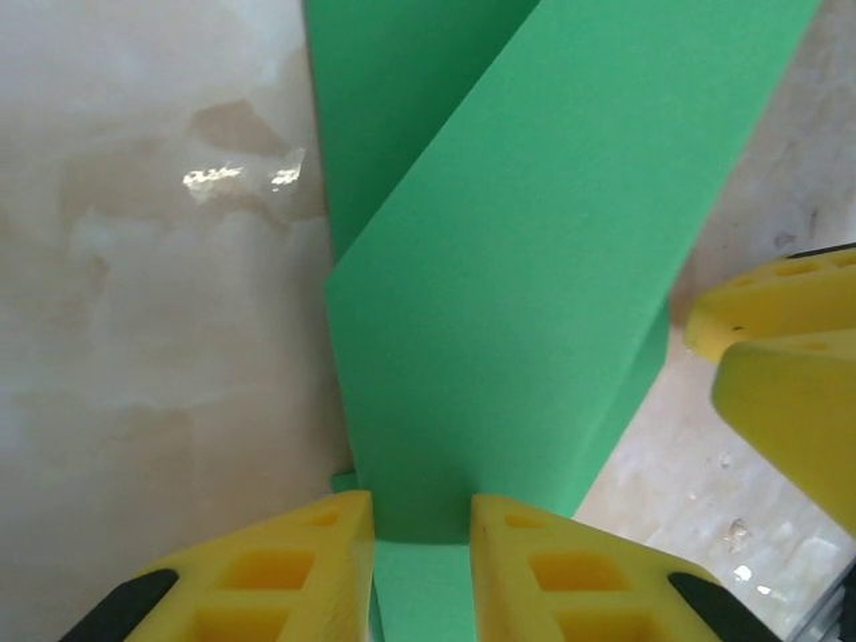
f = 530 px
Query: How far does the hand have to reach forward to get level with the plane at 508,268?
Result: 0.7 inches.
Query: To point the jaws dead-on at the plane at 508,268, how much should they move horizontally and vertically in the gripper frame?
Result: Right by 0.6 inches / up by 1.6 inches.
